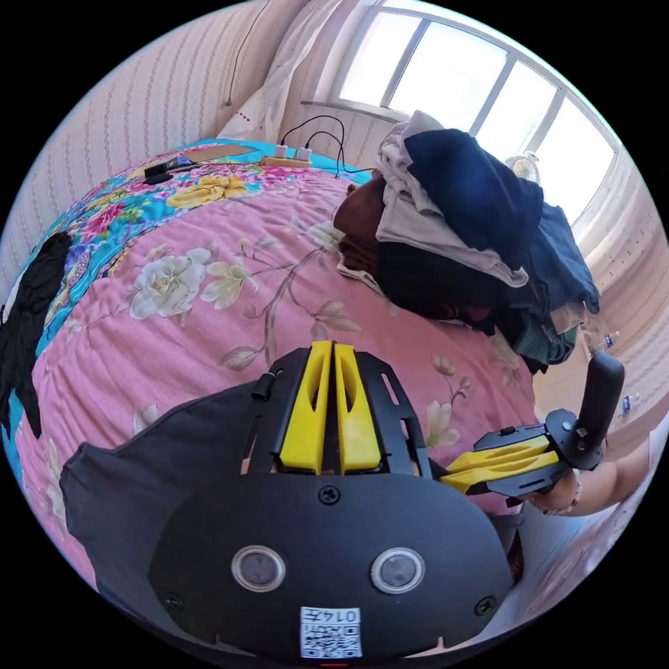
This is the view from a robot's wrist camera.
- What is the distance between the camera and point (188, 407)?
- roughly 14.3 cm
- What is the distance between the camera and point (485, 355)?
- roughly 28.2 cm
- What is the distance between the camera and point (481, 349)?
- roughly 28.6 cm
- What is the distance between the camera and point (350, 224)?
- roughly 26.9 cm
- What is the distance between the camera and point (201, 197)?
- roughly 32.1 cm
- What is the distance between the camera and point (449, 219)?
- roughly 20.2 cm
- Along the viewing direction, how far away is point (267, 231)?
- roughly 28.5 cm
